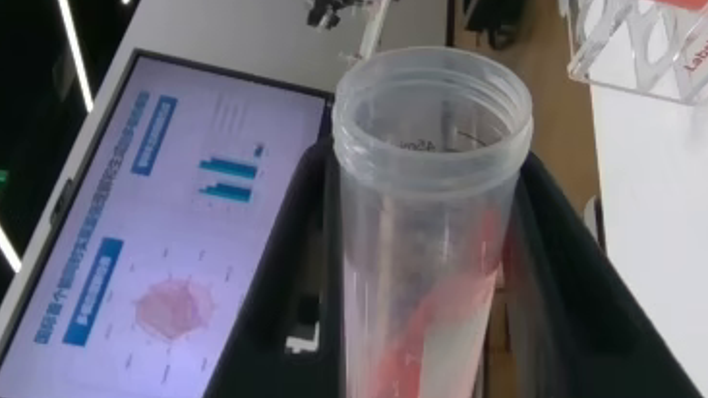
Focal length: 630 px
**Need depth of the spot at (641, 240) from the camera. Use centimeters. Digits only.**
35.4

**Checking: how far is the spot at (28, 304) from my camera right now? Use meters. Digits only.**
2.704

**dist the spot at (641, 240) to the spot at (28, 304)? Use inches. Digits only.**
112.3

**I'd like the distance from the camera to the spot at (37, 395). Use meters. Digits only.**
2.556

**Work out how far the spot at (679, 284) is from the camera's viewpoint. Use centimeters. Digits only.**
31.2

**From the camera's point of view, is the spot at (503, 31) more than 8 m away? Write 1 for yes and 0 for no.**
0

